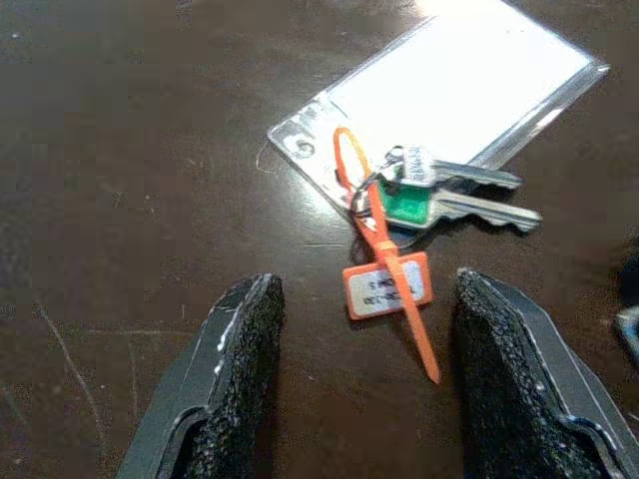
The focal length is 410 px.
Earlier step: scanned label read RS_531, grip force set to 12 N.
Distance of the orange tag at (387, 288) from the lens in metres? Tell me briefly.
Estimated at 0.109 m.
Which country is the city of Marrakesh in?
Marrakesh is in Morocco.
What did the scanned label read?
RS_531
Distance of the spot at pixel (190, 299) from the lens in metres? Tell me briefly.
It's about 0.111 m away.
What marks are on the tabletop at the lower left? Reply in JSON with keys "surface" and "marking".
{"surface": "dark tabletop", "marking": "light scratches"}
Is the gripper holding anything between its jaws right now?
No, the jaws are open and not gripping anything.
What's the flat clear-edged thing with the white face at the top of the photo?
It looks like a clear plastic badge or card holder with a white insert.
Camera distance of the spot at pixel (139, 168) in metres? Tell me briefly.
0.132 m, roughly.
